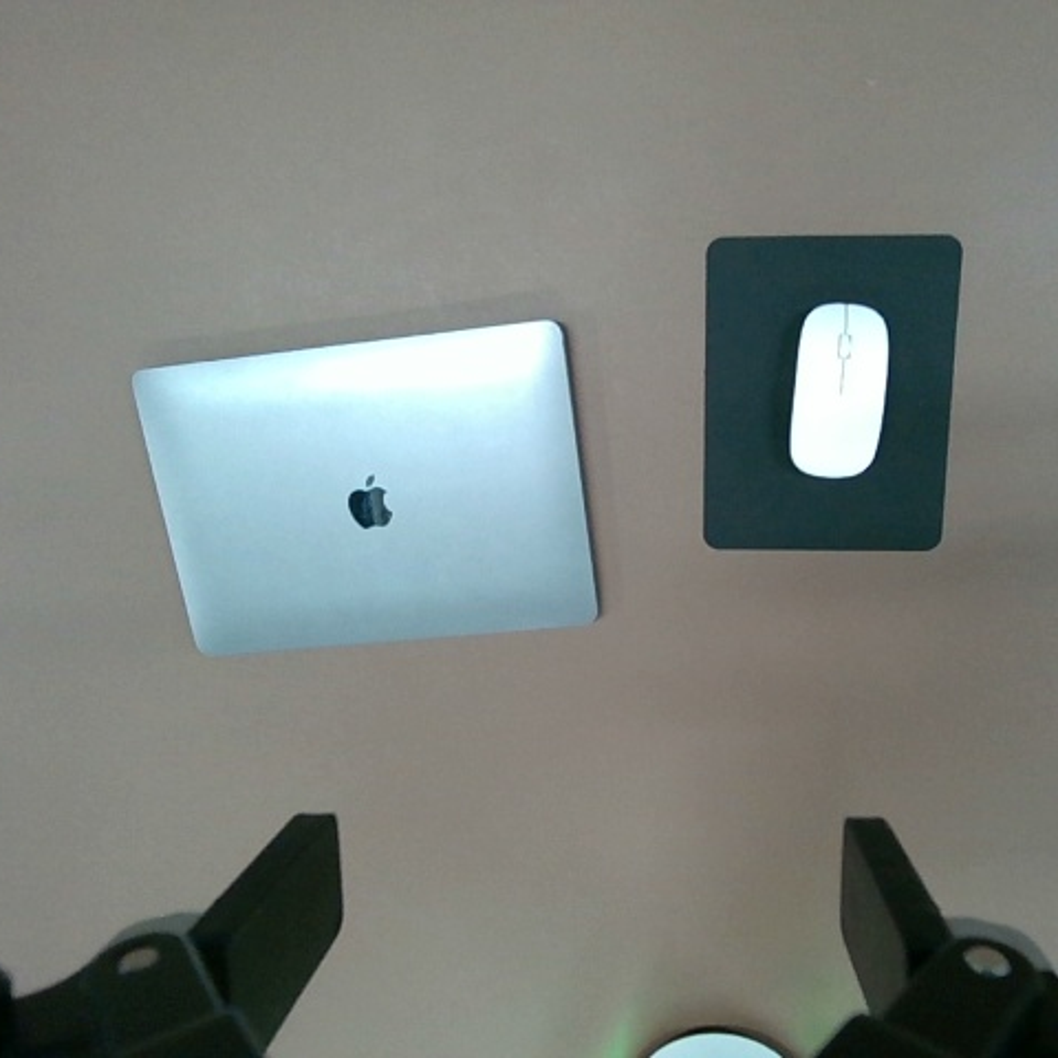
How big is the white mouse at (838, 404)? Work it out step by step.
Actual size ~ 11.1 cm
Edges: (831, 476), (848, 305)
Apparent size = sqrt((848 - 831)**2 + (476 - 305)**2) = 172 px
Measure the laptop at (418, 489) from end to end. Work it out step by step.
Actual size ~ 30.4 cm
Edges: (167, 520), (578, 470)
Apparent size = sqrt((578 - 167)**2 + (520 - 470)**2) = 414 px
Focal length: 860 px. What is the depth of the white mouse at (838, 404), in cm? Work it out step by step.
Distance from the camera = focal length * actual size / apparent size = 860 * 11.1 / 172 = 55.5 cm
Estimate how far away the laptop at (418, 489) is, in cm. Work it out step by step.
Distance from the camera = focal length * actual size / apparent size = 860 * 30.4 / 414 = 63.1 cm
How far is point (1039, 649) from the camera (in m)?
0.606
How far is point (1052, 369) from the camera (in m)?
0.563
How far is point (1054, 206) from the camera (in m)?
0.540
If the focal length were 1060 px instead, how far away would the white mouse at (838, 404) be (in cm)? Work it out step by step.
Distance from the camera = focal length * actual size / apparent size = 1060 * 11.1 / 172 = 68.4 cm
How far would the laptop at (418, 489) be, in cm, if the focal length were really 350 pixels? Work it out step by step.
Distance from the camera = focal length * actual size / apparent size = 350 * 30.4 / 414 = 25.7 cm
